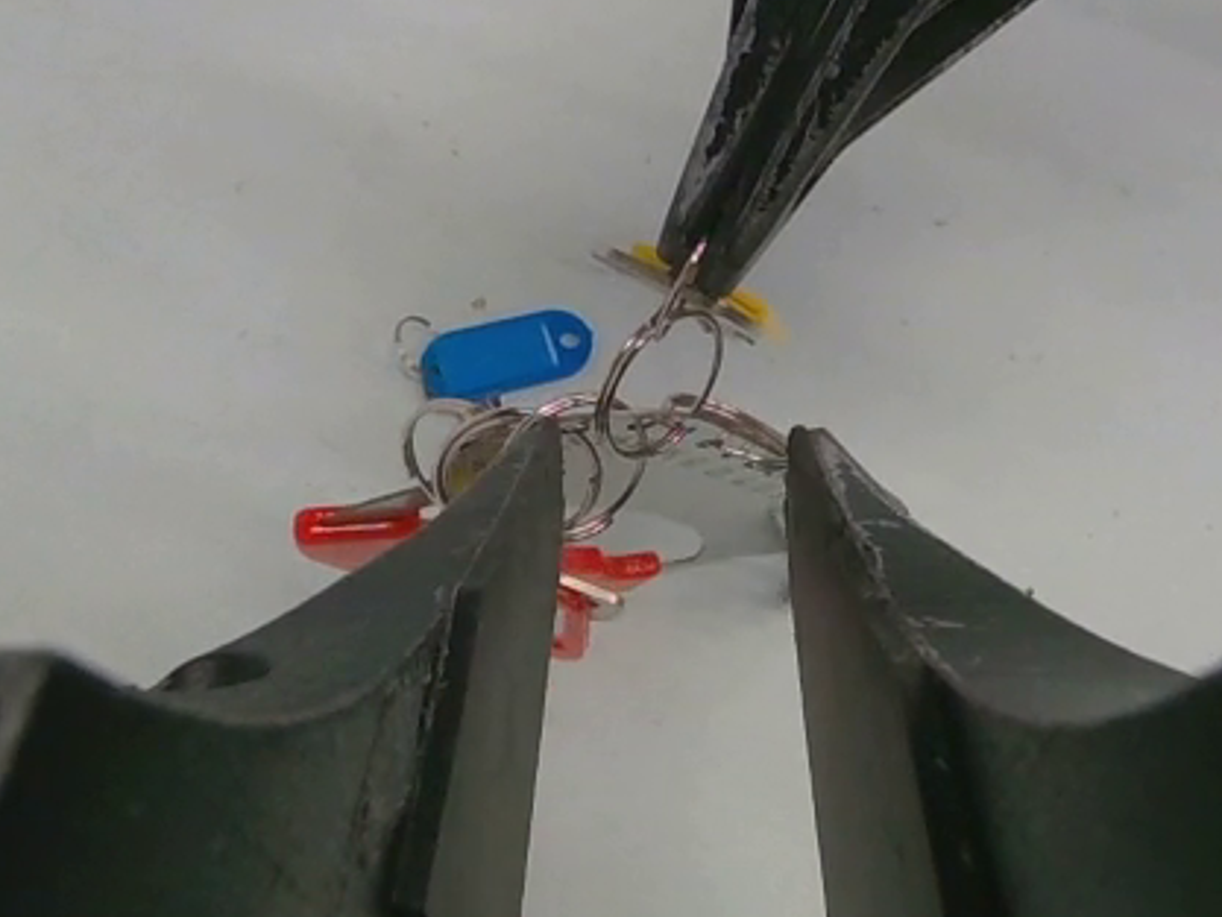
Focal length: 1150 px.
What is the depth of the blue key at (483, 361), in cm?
31.9
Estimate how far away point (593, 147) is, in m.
0.369
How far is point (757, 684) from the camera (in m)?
0.284
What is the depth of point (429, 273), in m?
0.341
